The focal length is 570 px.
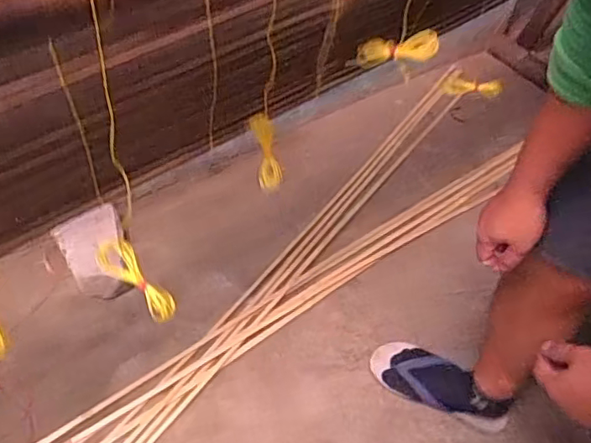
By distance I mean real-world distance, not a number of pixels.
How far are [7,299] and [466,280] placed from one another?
980mm

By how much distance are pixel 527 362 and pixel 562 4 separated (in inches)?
50.38

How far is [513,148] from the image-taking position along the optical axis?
1540 millimetres

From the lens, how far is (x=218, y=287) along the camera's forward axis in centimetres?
122.3

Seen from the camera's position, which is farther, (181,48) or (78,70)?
(181,48)

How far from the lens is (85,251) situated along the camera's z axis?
114.6 cm

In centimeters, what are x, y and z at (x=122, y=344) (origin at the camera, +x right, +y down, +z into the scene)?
(-34.3, 24.4, 111.7)

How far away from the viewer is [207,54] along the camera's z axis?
1.951ft

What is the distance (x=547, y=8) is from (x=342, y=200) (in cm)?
93.9

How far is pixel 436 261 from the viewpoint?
1301mm

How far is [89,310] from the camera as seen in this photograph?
3.768 feet

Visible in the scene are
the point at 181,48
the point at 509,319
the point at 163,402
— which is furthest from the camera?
the point at 163,402

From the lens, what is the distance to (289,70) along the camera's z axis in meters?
0.70

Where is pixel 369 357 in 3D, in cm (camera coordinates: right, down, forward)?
(15.2, 27.7, 115.9)

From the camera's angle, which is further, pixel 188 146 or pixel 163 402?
pixel 163 402

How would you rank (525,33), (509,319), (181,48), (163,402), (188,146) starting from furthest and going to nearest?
1. (525,33)
2. (163,402)
3. (509,319)
4. (188,146)
5. (181,48)

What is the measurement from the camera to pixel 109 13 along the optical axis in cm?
36.8

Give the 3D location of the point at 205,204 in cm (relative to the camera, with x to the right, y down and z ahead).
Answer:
(-21.2, -4.0, 132.7)

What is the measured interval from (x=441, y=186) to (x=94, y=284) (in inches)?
33.61

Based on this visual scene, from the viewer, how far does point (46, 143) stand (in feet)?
1.74

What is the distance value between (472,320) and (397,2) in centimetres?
72.4

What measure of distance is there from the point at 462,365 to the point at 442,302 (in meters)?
0.15

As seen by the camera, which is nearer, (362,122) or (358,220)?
(358,220)
